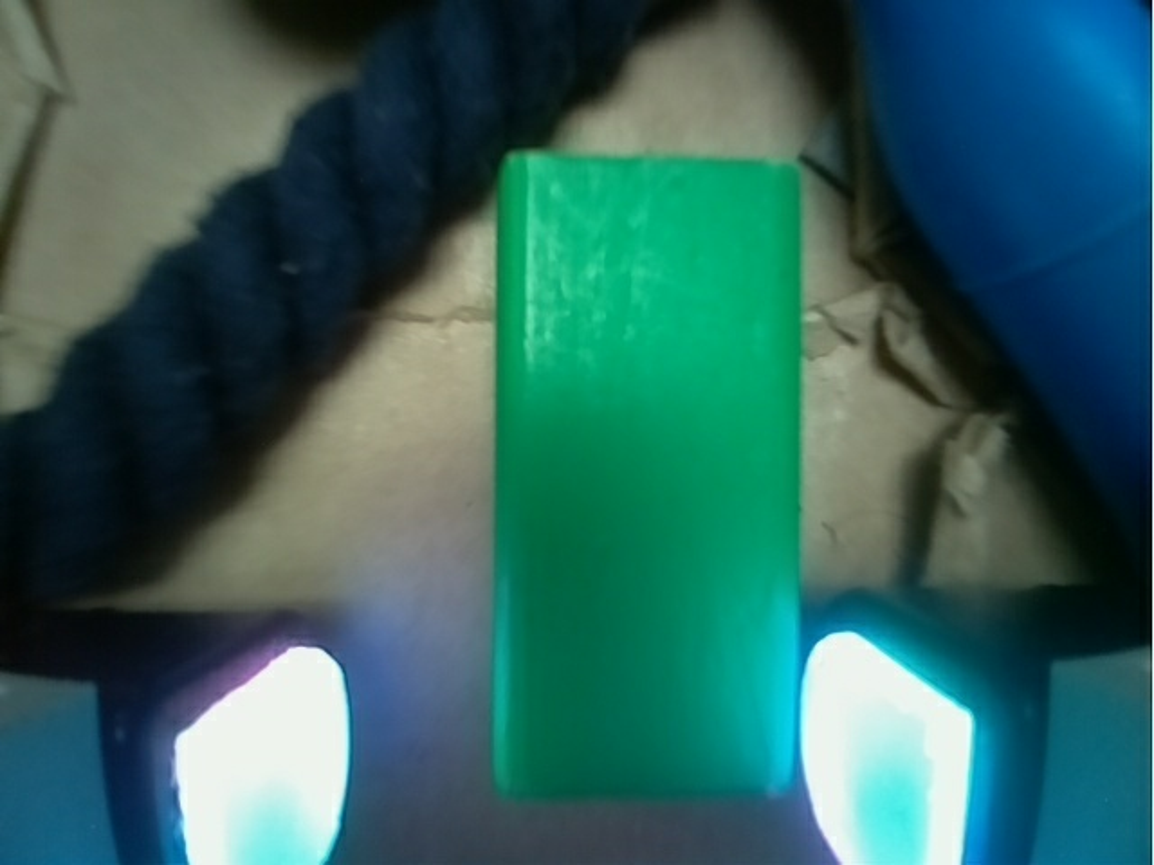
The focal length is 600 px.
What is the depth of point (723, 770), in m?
0.055
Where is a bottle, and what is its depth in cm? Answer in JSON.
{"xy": [1028, 146], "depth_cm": 4.7}
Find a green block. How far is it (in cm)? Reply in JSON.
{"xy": [650, 476], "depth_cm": 5.5}
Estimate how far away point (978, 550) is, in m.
0.065
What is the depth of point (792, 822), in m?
0.068
